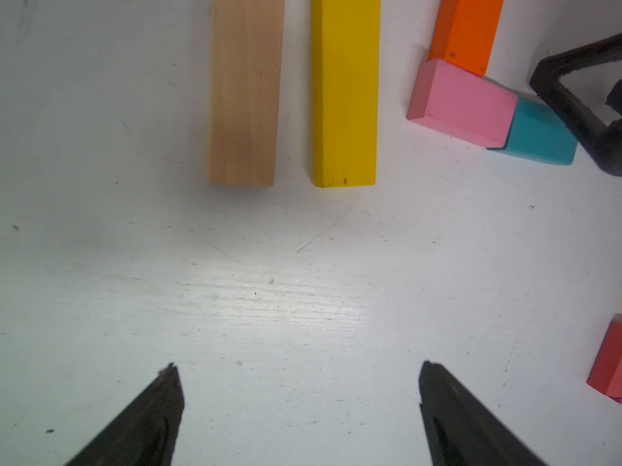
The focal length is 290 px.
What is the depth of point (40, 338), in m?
0.127
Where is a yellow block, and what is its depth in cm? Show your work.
Position in the image: (345, 75)
Endpoints: (312, 76), (379, 76)
Size in pixels = 379 - 312 = 67 px
Real size ≈ 3.2 cm
Distance from the camera = focal length · real size / size in pixels = 290 · 3.2 / 67 = 13.9 cm
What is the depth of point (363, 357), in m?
0.181
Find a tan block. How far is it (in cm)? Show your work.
Position in the image: (246, 70)
Endpoints: (210, 71), (280, 72)
Size in pixels = √((280 - 210)² + (72 - 71)²) = 70 px
Real size ≈ 2.9 cm
Distance from the camera = focal length · real size / size in pixels = 290 · 2.9 / 70 = 12.0 cm
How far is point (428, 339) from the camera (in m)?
0.194
